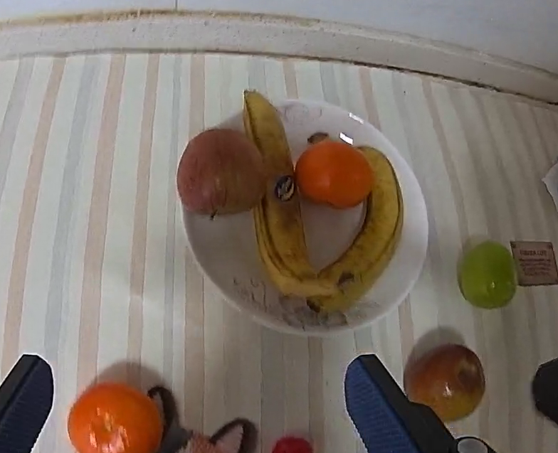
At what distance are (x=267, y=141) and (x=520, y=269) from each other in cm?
29.7

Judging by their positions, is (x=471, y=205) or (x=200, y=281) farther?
(x=471, y=205)

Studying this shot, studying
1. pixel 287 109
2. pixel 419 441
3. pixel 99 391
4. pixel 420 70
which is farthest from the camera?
pixel 420 70

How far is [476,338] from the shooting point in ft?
1.217

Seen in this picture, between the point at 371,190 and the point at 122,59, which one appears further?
the point at 122,59

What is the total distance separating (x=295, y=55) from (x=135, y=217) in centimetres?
24.6

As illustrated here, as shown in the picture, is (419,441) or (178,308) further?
(178,308)

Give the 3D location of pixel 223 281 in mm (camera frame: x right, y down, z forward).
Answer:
(-40, 41, 316)

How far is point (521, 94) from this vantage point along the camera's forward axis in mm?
523

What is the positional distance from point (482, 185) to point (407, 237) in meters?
0.146

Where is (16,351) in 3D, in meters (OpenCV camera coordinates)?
(-0.198, 0.097, 0.281)

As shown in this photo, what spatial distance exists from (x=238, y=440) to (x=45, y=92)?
362 mm

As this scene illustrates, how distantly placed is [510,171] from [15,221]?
1.696ft

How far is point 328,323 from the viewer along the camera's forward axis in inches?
12.64

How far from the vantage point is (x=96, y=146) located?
1.179ft

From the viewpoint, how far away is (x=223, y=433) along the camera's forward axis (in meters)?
0.296

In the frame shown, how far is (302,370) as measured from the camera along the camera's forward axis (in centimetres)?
32.7

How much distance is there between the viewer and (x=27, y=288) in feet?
0.988

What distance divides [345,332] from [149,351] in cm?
14.6

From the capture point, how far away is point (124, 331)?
0.308 m

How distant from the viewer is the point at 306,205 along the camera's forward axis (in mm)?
368

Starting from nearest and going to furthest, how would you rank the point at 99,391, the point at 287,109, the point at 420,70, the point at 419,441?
the point at 419,441, the point at 99,391, the point at 287,109, the point at 420,70

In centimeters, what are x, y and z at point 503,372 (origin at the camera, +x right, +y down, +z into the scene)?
(22.2, 13.5, 36.5)
